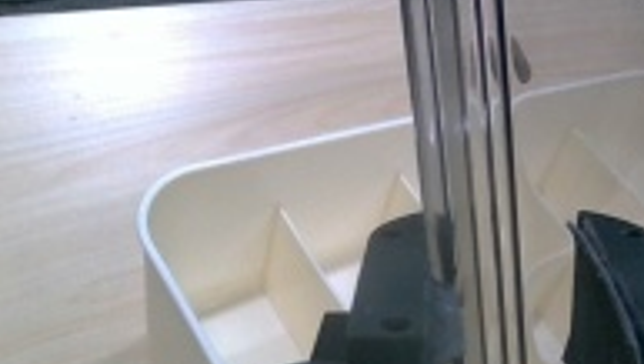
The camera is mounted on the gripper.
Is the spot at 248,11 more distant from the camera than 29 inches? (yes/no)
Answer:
No
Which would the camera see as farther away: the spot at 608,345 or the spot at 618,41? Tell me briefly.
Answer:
The spot at 618,41 sits farther back.
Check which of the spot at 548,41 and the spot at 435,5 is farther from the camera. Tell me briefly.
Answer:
It's the spot at 548,41.
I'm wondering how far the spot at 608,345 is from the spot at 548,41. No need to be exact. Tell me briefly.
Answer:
~3 inches
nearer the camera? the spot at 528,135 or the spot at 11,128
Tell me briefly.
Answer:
The spot at 528,135 is in front.
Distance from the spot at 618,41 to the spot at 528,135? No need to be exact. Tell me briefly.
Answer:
2 inches
